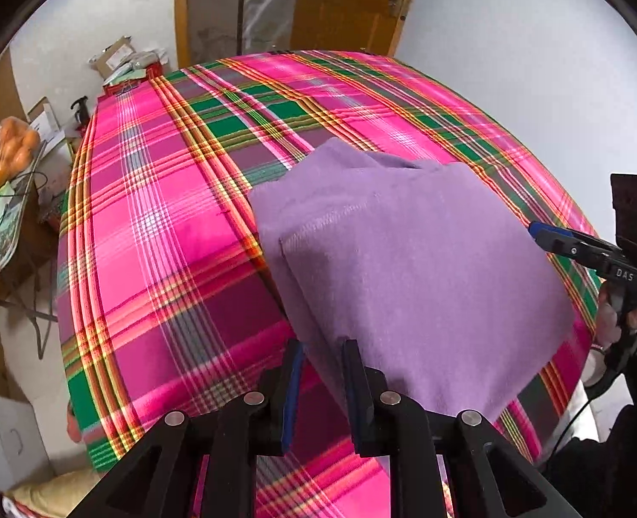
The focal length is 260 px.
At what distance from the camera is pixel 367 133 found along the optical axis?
0.274m

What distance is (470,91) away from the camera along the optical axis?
0.759m

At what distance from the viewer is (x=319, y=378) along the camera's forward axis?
134 mm

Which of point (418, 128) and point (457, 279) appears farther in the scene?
point (418, 128)

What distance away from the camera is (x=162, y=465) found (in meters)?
0.041

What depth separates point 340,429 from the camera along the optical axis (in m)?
0.120

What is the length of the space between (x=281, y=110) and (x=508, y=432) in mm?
384

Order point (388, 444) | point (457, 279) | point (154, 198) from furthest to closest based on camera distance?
point (154, 198) > point (457, 279) > point (388, 444)

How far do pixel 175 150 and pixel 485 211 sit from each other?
283 millimetres

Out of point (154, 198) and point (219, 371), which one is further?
point (154, 198)

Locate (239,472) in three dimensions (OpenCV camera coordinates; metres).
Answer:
(-0.019, 0.048, 0.044)

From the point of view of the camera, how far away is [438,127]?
32.4 centimetres

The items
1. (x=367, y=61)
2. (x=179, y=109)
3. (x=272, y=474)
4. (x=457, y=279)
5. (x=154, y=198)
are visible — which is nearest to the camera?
(x=272, y=474)

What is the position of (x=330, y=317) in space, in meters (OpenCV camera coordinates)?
(0.006, 0.028, 0.125)

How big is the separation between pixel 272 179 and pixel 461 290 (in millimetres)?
165

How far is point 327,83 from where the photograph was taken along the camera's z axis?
1.150ft

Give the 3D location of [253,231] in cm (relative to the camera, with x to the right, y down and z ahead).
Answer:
(-4.5, -1.9, 18.0)

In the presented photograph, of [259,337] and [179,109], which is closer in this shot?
[259,337]

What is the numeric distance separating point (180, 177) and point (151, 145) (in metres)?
0.081

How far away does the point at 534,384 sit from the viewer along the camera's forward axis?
14.2 cm

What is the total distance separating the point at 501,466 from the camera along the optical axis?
0.131 ft

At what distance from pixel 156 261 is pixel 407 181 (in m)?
0.181

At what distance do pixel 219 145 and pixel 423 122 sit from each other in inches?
10.83
